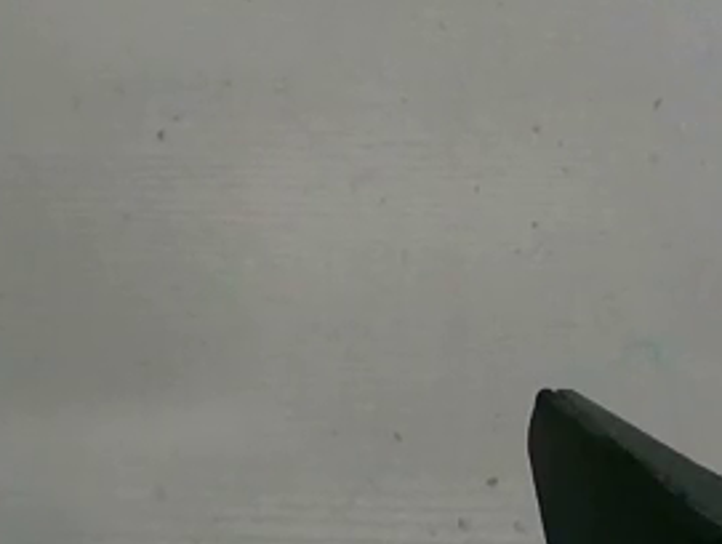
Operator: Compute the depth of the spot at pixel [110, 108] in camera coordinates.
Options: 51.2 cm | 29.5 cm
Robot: 29.5 cm
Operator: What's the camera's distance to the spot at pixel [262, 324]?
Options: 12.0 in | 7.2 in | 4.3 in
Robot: 12.0 in
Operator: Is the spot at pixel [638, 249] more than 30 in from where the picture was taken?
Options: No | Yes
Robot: No
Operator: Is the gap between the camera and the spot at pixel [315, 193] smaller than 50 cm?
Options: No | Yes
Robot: Yes
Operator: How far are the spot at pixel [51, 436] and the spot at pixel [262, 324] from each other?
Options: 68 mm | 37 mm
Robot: 68 mm
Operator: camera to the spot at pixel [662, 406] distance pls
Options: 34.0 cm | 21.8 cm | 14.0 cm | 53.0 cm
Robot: 34.0 cm
